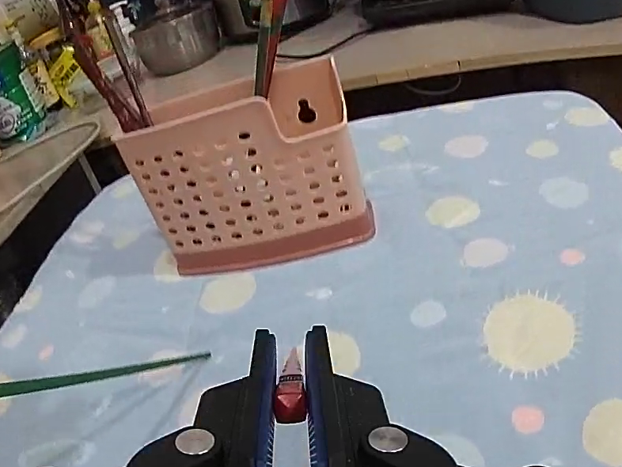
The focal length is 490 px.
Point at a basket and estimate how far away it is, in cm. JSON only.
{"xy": [243, 180], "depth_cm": 38.7}
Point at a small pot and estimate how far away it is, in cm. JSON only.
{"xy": [172, 41], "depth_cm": 91.8}
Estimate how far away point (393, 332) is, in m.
0.33
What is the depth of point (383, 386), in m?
0.29
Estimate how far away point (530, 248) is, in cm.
34.5
